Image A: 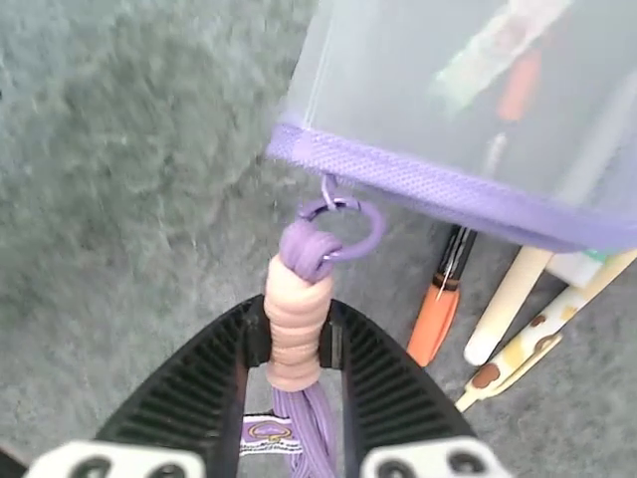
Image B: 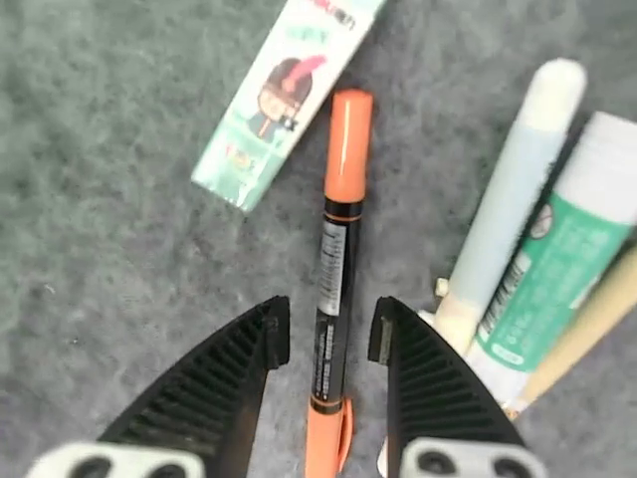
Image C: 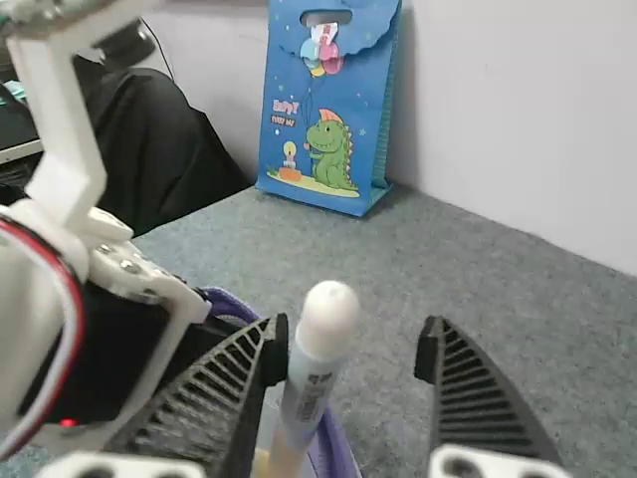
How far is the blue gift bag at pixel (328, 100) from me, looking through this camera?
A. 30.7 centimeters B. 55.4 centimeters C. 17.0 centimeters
B.
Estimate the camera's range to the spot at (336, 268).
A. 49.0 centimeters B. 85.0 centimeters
A.
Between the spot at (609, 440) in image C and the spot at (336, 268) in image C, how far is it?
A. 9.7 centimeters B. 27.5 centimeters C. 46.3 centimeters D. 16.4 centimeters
B.
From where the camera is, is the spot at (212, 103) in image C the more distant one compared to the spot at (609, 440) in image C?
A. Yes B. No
A.
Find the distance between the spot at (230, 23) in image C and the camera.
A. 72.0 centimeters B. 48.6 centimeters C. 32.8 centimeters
A.
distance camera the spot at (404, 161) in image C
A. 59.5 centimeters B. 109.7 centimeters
A.
